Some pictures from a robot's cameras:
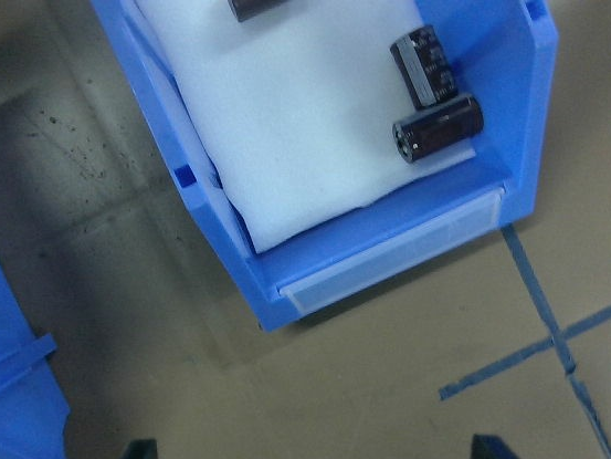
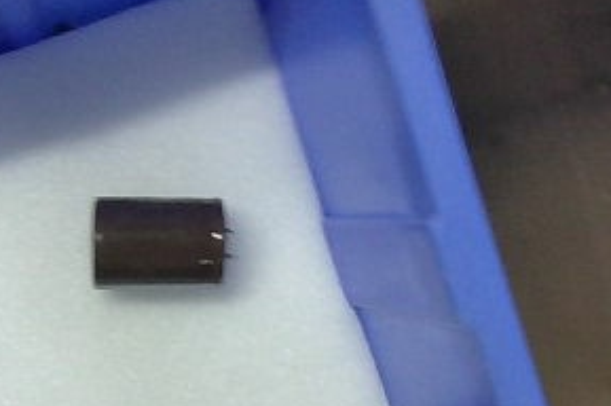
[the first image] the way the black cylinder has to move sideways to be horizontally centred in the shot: left.
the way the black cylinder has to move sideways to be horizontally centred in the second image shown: right.
